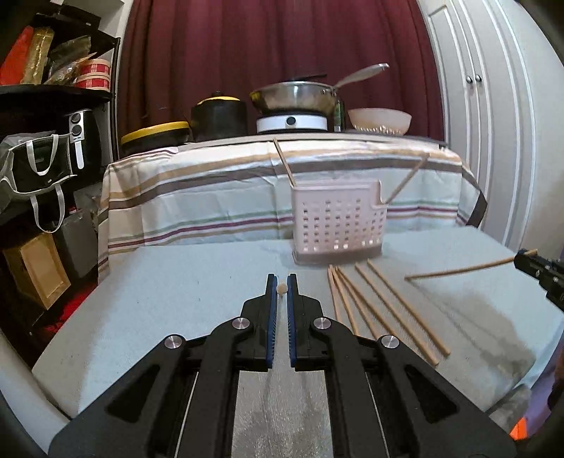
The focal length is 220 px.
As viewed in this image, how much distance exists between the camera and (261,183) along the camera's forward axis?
56.6 cm

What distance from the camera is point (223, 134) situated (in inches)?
27.34

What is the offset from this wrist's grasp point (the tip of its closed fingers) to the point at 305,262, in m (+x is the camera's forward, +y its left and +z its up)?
(0.281, -0.043, -0.032)

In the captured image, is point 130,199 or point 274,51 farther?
point 274,51

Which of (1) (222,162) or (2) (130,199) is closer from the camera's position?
(1) (222,162)

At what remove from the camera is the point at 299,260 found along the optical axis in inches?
16.26

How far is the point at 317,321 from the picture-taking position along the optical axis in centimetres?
7.6

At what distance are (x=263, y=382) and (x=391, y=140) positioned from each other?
2.304ft

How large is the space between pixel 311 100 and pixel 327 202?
430mm

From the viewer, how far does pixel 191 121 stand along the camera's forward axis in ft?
2.289

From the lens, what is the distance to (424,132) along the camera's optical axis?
0.851 metres

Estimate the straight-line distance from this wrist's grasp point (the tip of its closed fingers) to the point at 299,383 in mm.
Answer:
140

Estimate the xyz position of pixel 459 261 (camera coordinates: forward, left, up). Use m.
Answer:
(0.353, -0.385, -0.073)

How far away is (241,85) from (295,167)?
2.396 ft

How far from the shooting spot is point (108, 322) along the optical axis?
0.801 ft

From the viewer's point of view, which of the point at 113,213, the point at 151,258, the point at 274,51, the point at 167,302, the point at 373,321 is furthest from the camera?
the point at 274,51

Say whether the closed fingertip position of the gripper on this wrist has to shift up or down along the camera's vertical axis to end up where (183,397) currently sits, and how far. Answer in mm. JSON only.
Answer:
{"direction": "down", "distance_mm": 17}

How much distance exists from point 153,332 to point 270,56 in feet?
4.072

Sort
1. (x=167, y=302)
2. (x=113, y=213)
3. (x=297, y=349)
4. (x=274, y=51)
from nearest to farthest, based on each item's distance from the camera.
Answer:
(x=297, y=349), (x=167, y=302), (x=113, y=213), (x=274, y=51)

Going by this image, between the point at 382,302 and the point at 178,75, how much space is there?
4.251 feet

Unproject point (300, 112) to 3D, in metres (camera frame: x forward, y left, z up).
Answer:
(0.620, -0.056, 0.365)

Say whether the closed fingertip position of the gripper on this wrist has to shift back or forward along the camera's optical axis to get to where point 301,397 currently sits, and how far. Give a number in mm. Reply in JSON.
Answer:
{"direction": "forward", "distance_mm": 38}

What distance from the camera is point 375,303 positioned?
29.0 cm

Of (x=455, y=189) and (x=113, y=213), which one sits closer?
(x=455, y=189)

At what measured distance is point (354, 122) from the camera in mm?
664

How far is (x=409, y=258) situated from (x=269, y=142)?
47.5cm

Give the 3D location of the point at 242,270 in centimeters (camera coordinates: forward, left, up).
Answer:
(40.2, 7.5, -8.0)
